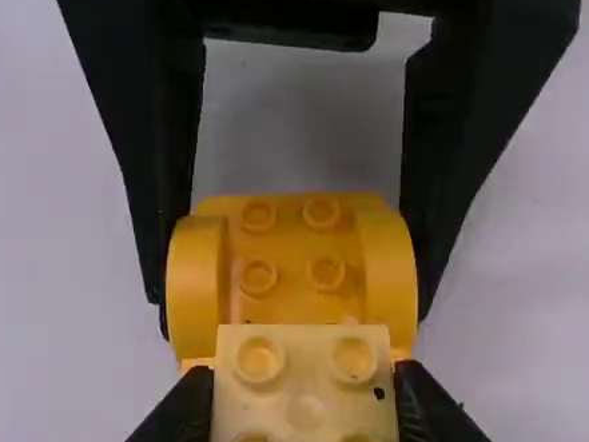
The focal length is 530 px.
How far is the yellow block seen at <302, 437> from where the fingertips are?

0.9 cm

